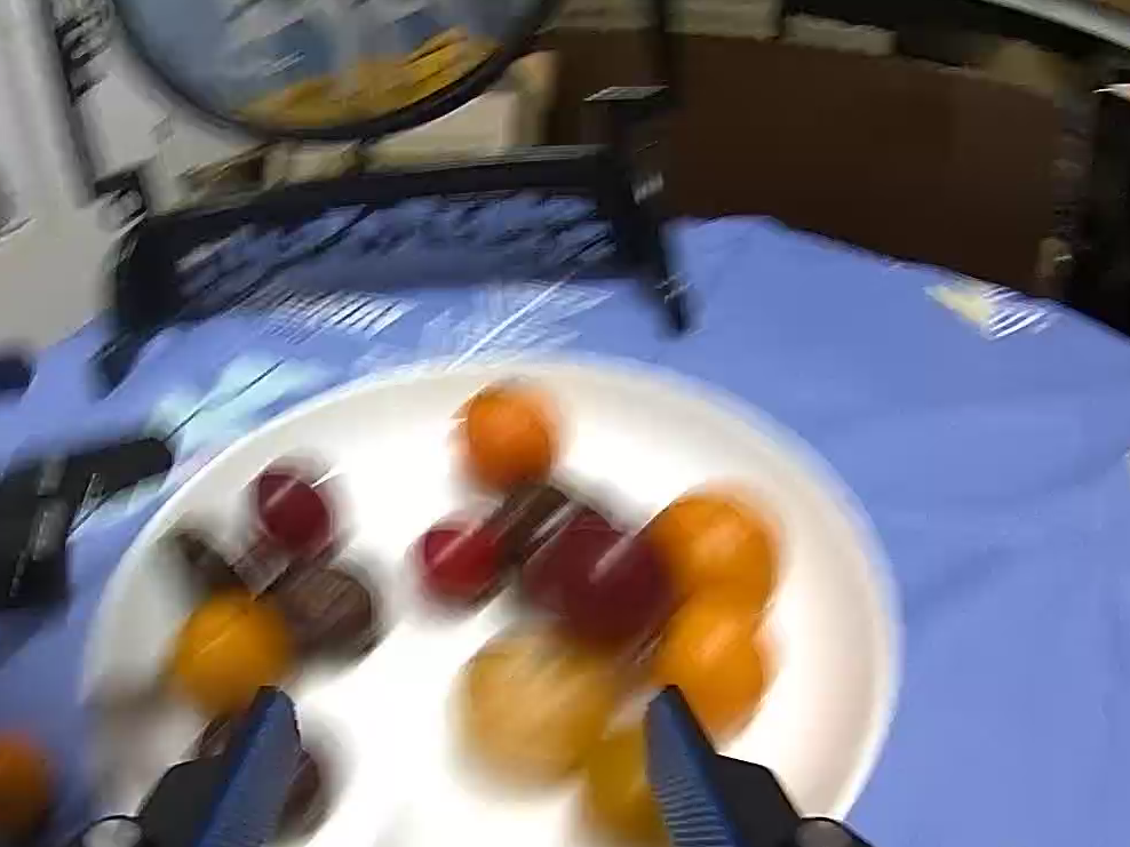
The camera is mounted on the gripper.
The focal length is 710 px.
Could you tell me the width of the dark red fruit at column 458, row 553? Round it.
About 3 centimetres.
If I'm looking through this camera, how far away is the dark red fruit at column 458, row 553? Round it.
About 23 centimetres.
